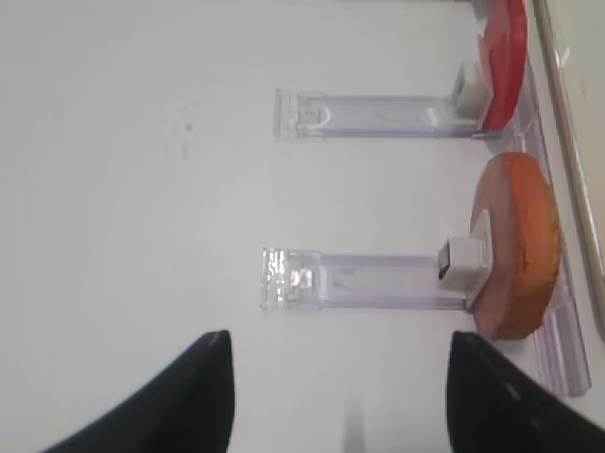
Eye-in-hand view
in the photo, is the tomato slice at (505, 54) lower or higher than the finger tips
higher
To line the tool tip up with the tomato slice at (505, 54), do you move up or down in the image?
up
